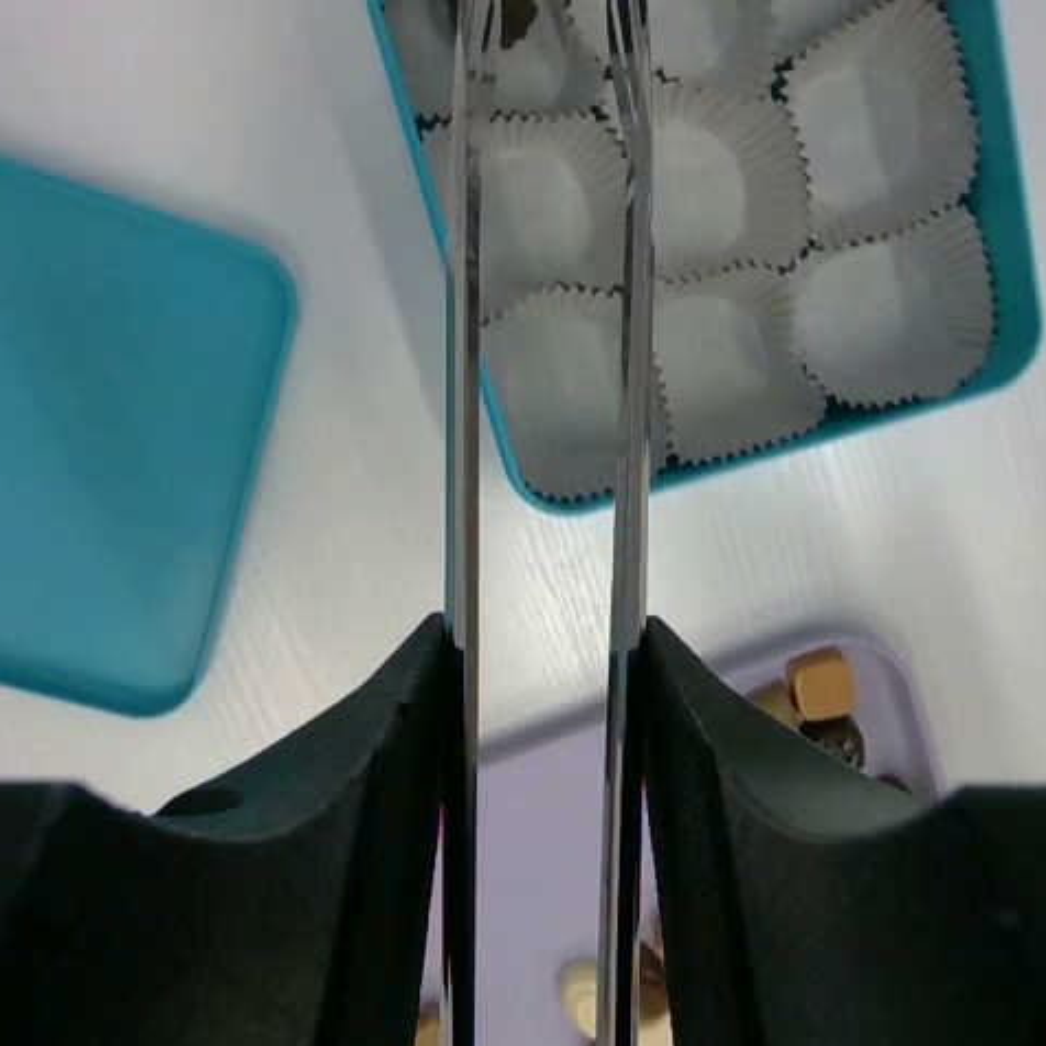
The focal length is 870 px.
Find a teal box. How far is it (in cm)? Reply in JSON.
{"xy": [996, 192], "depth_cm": 28.2}
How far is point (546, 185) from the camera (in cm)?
30.2
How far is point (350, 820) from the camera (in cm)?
7.1
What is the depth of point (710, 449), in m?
0.308
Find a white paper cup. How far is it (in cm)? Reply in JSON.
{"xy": [895, 313], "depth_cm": 32.7}
